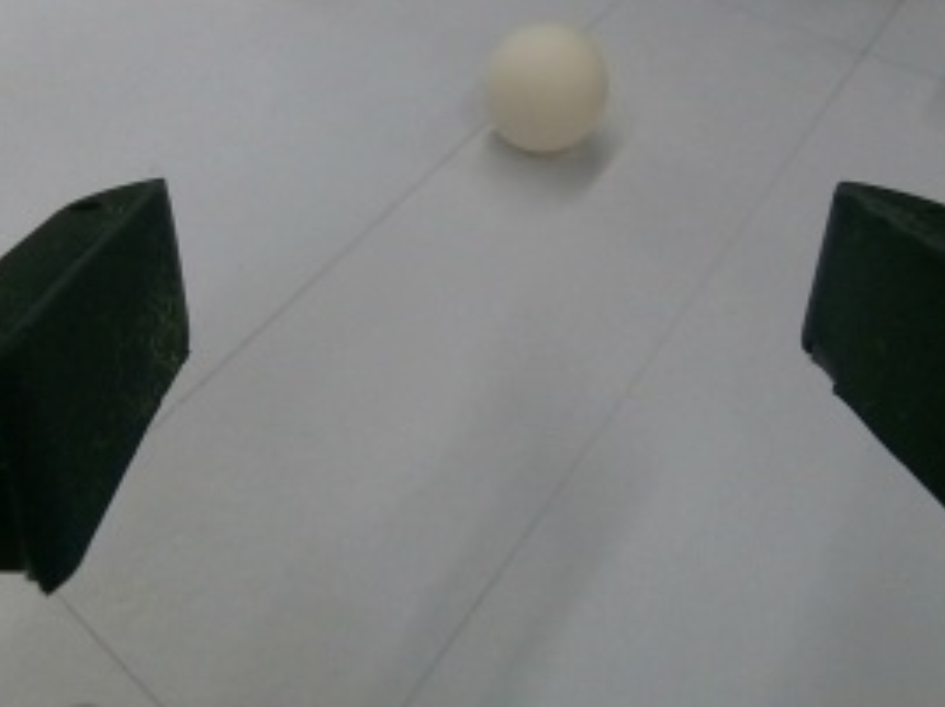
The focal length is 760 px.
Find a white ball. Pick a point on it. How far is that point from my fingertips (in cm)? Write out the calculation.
Where the fingertips would meet: pixel (480, 254), depth ≈ 10.8 cm
White ball: pixel (547, 71), depth ≈ 22.8 cm
Ahead = object depth - fingertip depth = 22.8 - 10.8 = 12.0 cm
Right of the fingertips ≈ 2.6 cm
Down from the fingertips ≈ -6.0 cm
Total distance = √(ahead² + right² + down²) = √(12.0² + 2.6² + (-6.0)²) = 13.7 cm
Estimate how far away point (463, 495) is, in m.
0.180
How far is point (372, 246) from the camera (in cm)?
23.0
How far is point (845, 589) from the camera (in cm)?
16.5
